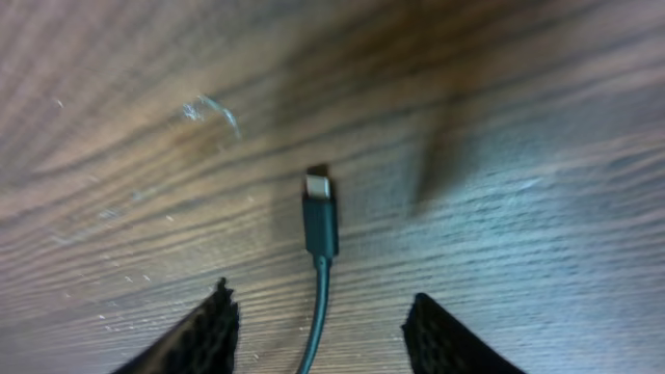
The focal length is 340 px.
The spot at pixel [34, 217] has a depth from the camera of 15.9cm.
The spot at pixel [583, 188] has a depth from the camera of 9.2cm.
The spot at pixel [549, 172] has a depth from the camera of 9.2cm.
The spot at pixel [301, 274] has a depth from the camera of 13.7cm.
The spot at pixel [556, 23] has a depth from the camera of 7.5cm.
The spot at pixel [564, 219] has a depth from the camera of 9.8cm.
